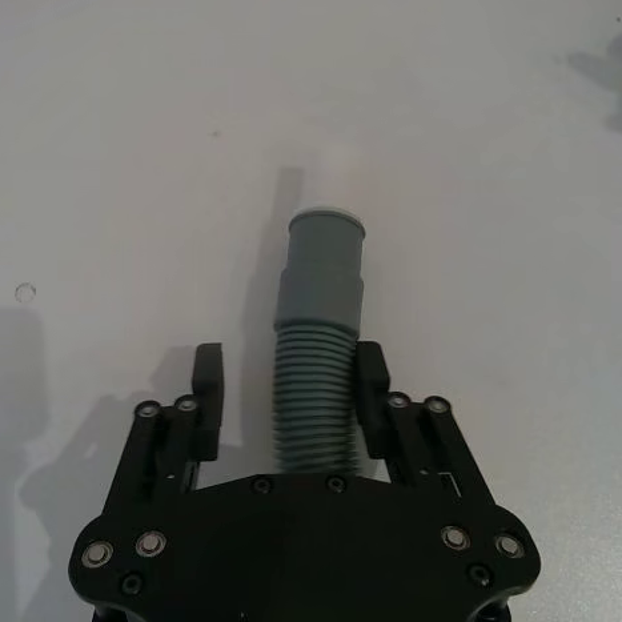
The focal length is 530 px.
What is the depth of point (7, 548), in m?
0.143
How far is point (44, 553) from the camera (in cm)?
14.4
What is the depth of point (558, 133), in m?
0.205
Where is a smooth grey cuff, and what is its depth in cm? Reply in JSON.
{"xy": [324, 256], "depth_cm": 16.6}
